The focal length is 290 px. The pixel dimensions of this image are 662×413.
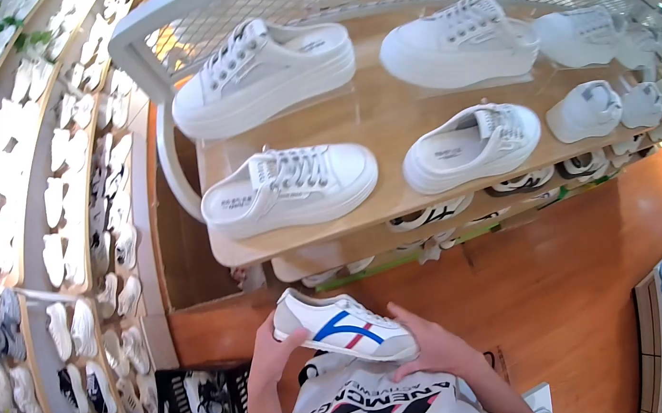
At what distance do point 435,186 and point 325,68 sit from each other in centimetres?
19.1

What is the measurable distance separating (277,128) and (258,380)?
1.230ft

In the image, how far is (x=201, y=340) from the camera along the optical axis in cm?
146.0

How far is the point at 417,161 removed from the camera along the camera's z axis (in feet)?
1.11

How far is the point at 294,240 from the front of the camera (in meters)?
0.39

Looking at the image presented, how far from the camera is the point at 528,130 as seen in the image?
330 millimetres

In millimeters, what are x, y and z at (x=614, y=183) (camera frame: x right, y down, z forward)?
(1682, -183, 1129)

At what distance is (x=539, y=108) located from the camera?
1.285 feet

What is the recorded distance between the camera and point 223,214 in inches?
13.79

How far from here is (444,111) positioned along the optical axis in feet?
1.39

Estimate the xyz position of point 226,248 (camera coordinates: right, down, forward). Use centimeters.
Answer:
(-14.1, 5.5, 37.2)

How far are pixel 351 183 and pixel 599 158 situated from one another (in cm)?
82.3

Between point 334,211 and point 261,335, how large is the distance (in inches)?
8.48

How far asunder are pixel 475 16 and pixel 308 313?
44.5 cm

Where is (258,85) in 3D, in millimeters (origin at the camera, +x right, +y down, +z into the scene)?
(-79, -131, 290)

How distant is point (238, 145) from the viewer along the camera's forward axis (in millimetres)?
427

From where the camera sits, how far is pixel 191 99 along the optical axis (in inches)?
11.48

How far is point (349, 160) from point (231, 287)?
1058 millimetres
